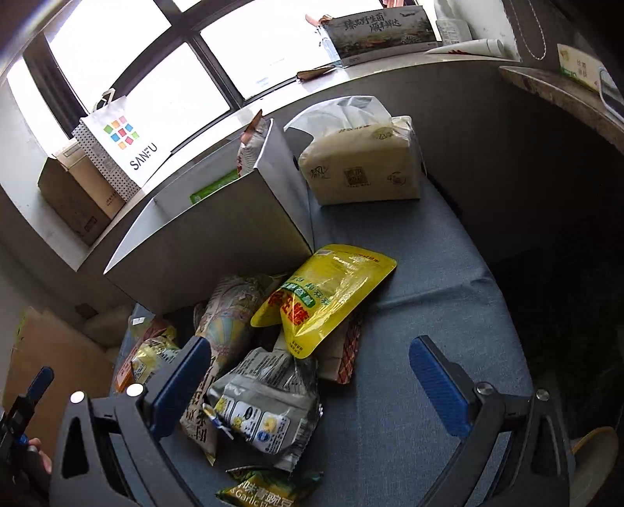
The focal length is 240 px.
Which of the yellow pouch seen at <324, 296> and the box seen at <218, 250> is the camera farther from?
box
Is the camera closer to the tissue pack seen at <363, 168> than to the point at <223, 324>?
No
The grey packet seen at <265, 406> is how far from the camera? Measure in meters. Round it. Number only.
0.13
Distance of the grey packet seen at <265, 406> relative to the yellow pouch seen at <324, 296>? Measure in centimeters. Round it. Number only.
9
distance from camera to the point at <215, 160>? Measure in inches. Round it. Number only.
14
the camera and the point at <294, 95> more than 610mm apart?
No
